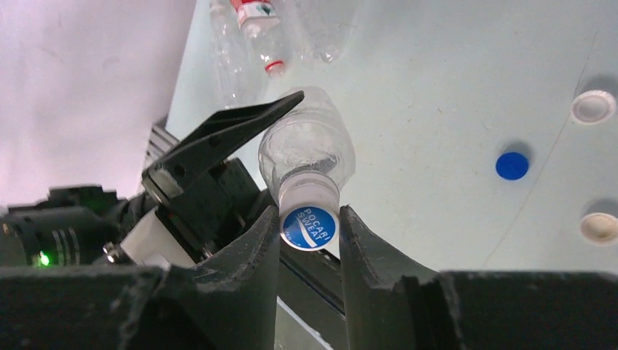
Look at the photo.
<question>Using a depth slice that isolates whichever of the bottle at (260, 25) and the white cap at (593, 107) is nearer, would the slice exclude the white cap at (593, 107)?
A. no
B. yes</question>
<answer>A</answer>
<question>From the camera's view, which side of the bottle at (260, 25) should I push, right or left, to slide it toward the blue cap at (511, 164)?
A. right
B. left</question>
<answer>B</answer>
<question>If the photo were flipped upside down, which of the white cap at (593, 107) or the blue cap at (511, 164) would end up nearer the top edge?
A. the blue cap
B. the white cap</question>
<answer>A</answer>
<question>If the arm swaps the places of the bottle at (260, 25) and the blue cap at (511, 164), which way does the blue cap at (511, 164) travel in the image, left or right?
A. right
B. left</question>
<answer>B</answer>
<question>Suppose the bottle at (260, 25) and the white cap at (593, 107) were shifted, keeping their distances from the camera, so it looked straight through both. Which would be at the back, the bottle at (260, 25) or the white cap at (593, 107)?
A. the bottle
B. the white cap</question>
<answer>A</answer>
